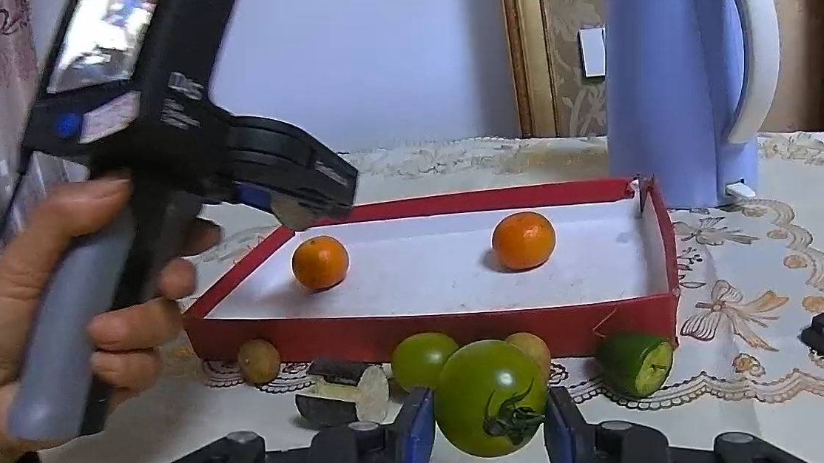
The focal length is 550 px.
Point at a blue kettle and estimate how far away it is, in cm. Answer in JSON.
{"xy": [686, 70], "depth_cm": 42.1}
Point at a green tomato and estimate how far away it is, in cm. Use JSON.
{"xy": [490, 393], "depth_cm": 13.1}
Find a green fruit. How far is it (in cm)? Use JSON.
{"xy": [424, 356], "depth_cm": 27.0}
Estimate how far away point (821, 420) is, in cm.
21.5
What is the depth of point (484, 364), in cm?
13.6
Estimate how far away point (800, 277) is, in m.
0.326
